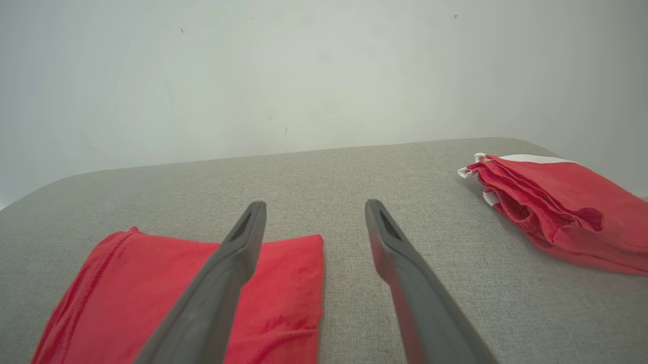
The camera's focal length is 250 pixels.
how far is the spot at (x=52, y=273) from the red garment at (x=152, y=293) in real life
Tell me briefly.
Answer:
About 0.17m, straight-line.
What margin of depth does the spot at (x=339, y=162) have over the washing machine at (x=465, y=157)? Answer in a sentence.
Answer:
I can't see the washing machine here.
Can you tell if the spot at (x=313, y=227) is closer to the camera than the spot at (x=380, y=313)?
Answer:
Nope
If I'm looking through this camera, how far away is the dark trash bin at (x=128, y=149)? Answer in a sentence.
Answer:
There isn't a dark trash bin in this view.
